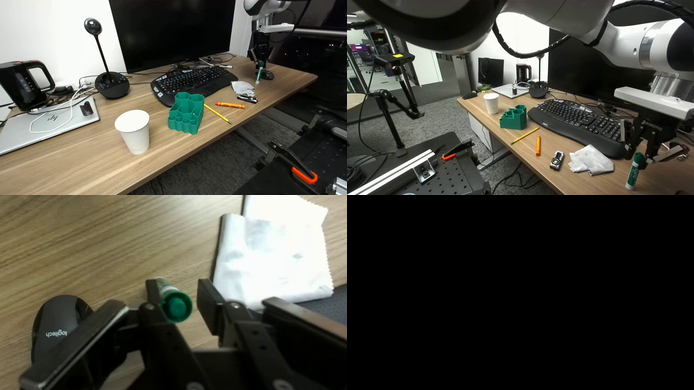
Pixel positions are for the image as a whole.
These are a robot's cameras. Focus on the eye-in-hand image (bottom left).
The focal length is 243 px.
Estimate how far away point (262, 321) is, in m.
0.116
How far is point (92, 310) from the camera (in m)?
0.252
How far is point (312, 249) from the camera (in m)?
0.244
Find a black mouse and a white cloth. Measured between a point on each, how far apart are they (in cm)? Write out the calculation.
Black mouse: at (58, 330), depth ≈ 22.5 cm
White cloth: at (270, 260), depth ≈ 24.5 cm
Offset in the image plane ≈ 21.8 cm
Depth offset = 24.5 − 22.5 = 2.0 cm
Total distance = √(offset in the image plane² + depth offset²) = √(21.8² + 2.0²) = 21.9 cm
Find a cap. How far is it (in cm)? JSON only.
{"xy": [176, 307], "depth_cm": 13.7}
